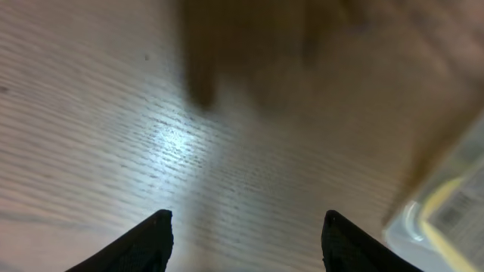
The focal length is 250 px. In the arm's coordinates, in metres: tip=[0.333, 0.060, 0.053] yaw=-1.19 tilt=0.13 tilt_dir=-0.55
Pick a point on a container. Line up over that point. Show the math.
Container: at (442, 215)
Spot straight below the gripper: (232, 152)
Offset right in the picture ≈ 0.146 m
Offset up in the picture ≈ -0.048 m
Picture right, in the arm's axes = (cos(yaw), sin(yaw)) = (cos(-1.19), sin(-1.19)) = (0.372, -0.928)
Picture up, in the arm's axes = (-sin(yaw), cos(yaw)) = (0.928, 0.372)
Move = offset right * picture right + offset up * picture up = 0.146 * (0.372, -0.928) + (-0.048) * (0.928, 0.372) = (0.010, -0.153) m
Goal = tip + move = (0.333, 0.060) + (0.010, -0.153) = (0.343, -0.093) m
Distance to move = sqrt(0.010^2 + (-0.153)^2) = 0.153 m
Lined up before the move (within 0.02 m)? 0.153 >= 0.02, so no
